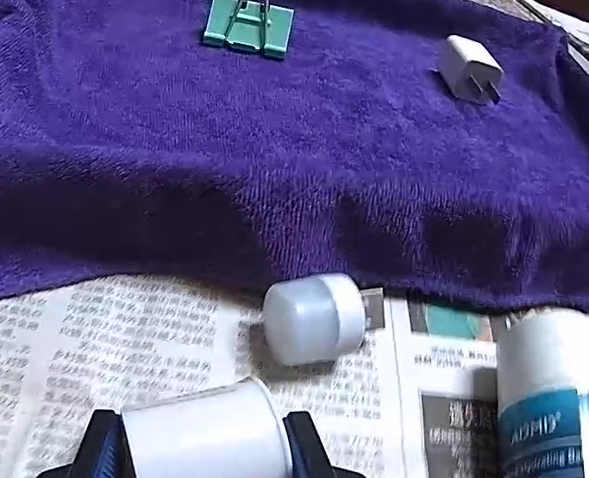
how far away is the spot at (362, 41) from the camera in this shot
Options: 202 mm | 629 mm | 295 mm | 431 mm
Answer:
295 mm
What's the z-distance of the spot at (116, 86) from the camera?
Options: 756 mm | 398 mm | 209 mm
Answer:
209 mm
the depth at the spot at (115, 437)?
Options: 379 mm | 199 mm | 104 mm
Answer:
104 mm
